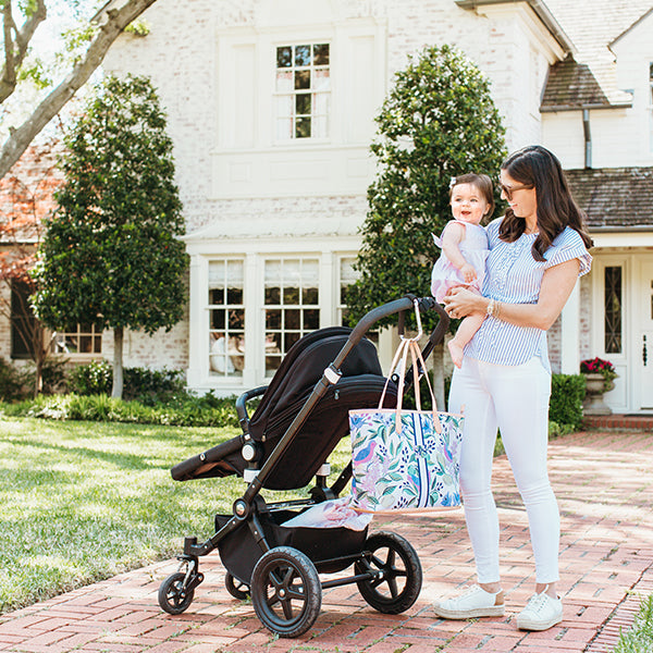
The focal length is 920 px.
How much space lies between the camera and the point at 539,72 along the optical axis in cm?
1550

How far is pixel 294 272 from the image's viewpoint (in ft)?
47.4

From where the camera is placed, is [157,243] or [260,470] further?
[157,243]

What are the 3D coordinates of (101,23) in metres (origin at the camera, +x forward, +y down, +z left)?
(11.72, -3.85, 2.85)

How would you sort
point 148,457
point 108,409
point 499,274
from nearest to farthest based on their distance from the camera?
point 499,274 → point 148,457 → point 108,409

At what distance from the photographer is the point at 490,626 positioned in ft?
13.5

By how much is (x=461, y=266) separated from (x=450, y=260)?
7cm

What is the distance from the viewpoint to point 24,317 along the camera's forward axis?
55.0 feet

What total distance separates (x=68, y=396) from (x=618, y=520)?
984cm

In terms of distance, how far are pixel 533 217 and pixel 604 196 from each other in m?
11.0

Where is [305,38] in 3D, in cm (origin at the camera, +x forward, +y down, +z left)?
(1472, -459, 34)

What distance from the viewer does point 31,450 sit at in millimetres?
10289

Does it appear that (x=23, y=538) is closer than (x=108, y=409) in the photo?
Yes

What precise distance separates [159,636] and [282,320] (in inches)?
421

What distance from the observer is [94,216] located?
14.1 metres

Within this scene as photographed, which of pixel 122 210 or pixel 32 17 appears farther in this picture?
pixel 122 210

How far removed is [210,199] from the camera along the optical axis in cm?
1507

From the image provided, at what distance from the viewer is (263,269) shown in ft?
47.8

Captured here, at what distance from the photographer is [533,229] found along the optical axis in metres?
4.16

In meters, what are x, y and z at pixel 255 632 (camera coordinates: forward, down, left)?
(4.05, 1.34, 0.31)

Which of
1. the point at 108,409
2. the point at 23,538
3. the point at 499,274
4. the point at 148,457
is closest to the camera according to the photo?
the point at 499,274

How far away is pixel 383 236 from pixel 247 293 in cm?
297

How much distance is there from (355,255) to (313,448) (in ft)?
32.3
